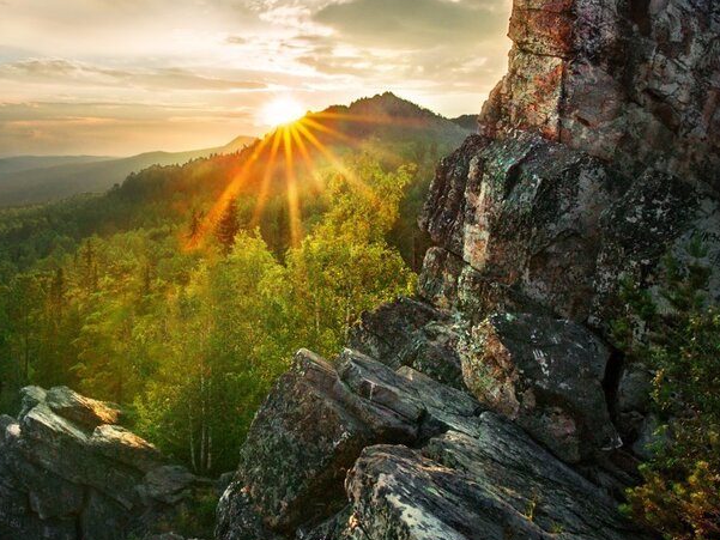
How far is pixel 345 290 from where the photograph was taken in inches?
1566

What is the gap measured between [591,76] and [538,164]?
4.48 m

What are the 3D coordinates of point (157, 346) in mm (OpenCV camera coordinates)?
(-16227, 6189, 46139)

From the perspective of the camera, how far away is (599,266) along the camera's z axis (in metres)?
25.5

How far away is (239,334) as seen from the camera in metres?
40.4

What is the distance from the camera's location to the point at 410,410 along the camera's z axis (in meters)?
21.3

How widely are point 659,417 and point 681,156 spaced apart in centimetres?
1139

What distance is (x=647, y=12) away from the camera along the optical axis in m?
28.4

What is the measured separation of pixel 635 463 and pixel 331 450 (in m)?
10.3

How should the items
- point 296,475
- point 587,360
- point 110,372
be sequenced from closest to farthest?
1. point 296,475
2. point 587,360
3. point 110,372

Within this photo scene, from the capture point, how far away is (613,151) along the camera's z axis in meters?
27.7

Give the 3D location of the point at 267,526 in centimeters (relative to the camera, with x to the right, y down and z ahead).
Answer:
(-308, 796, 1943)

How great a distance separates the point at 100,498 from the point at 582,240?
96.5 feet

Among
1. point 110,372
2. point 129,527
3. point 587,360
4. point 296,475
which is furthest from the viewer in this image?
point 110,372

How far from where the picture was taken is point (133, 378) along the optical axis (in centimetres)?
5177

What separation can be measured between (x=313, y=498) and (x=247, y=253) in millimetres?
30818

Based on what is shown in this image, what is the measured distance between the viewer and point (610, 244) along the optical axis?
82.7 feet

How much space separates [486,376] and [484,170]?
970cm

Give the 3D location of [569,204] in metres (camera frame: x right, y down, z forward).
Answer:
(8.03, -2.79, 26.79)

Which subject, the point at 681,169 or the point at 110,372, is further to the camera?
the point at 110,372

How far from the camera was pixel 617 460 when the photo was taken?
23019 mm

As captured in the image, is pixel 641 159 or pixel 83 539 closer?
pixel 641 159
